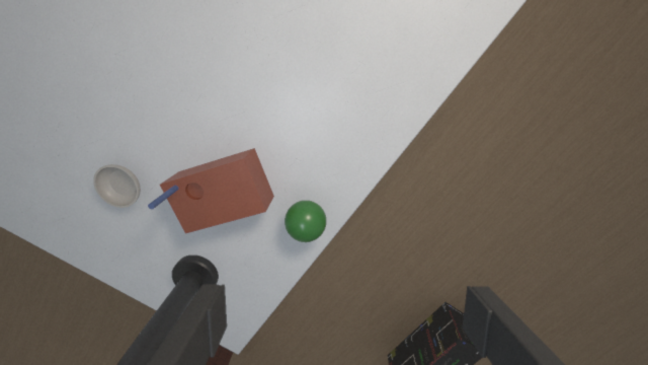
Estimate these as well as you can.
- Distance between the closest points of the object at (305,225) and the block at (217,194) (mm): 31
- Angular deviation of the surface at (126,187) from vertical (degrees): 90
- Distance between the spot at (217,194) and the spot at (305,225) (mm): 151
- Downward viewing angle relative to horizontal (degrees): 68
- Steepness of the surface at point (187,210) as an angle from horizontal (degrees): 0
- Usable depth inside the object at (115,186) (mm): 19
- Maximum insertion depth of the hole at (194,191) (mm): 8
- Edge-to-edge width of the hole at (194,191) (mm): 30
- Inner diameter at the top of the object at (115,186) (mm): 75
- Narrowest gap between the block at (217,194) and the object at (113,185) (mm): 71
